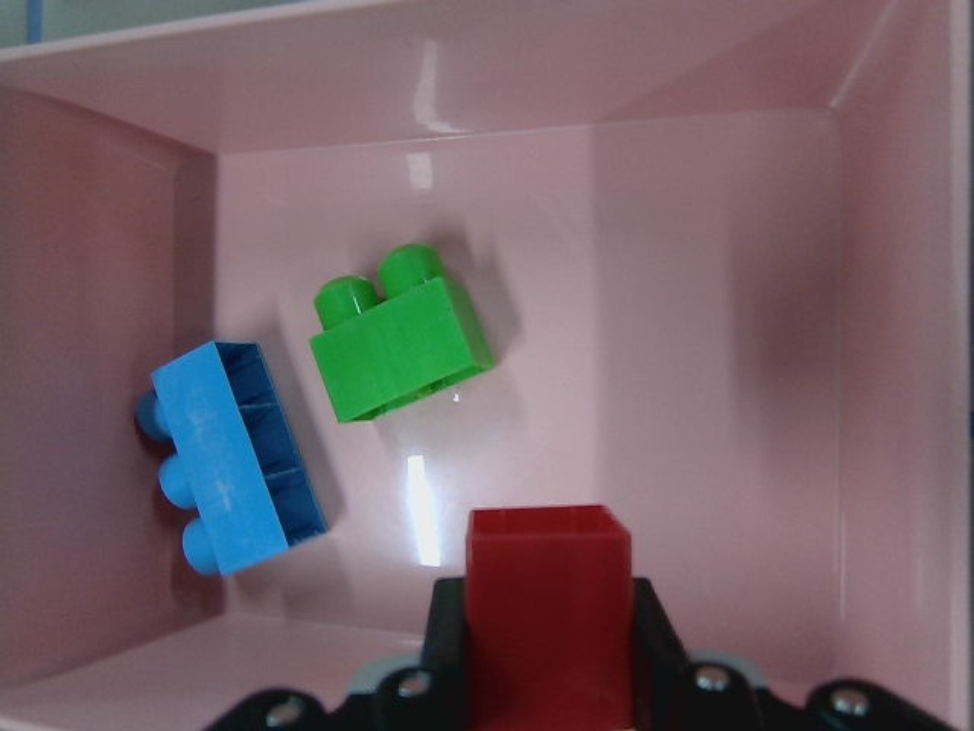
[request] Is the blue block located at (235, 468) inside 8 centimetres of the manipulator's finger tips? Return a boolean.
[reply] False
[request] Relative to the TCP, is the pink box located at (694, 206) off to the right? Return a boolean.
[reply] True
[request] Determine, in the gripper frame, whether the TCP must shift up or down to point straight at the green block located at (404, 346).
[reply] Up.
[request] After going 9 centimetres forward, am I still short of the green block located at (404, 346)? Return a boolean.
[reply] True
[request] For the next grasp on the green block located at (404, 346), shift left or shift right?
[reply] Left.
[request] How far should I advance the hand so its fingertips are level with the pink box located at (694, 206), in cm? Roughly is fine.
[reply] 14 centimetres.
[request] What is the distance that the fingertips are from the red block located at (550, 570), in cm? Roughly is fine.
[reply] 3 centimetres.
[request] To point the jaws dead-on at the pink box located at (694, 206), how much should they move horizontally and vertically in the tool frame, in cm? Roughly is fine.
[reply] Right by 7 centimetres and up by 11 centimetres.
